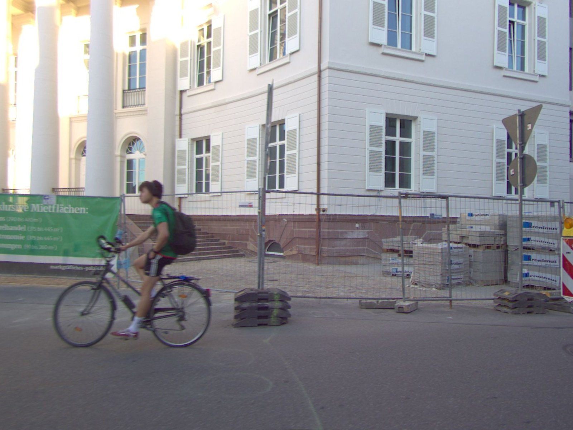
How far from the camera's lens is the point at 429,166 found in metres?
13.1

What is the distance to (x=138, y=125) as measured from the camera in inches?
694

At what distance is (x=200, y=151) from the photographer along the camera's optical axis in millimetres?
17037

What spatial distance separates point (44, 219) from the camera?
26.5 ft

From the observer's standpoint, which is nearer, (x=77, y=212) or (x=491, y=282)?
(x=77, y=212)

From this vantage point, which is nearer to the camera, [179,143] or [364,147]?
[364,147]

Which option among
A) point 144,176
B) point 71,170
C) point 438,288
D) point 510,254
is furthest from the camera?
point 71,170

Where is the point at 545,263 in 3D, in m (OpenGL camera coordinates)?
(6.03, -1.09, -7.96)

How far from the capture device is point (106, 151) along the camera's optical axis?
1401 cm

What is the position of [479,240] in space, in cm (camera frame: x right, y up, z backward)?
(470, -59, -840)

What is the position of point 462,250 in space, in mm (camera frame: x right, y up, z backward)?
(4314, -831, -8446)

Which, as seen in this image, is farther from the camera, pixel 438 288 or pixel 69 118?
pixel 69 118

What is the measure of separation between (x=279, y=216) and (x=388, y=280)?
584 centimetres

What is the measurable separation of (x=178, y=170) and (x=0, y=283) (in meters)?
10.1

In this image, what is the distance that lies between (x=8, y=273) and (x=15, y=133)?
631 inches

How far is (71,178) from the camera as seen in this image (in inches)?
753

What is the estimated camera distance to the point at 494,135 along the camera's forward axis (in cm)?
1383

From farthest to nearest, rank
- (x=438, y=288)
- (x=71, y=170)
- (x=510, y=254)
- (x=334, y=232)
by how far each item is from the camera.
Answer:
(x=71, y=170)
(x=334, y=232)
(x=510, y=254)
(x=438, y=288)

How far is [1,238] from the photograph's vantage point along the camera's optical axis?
8.19 metres

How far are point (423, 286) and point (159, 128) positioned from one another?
14045mm

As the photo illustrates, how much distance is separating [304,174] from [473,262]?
20.5 ft

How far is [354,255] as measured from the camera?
483 inches

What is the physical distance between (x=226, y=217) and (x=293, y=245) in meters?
4.14
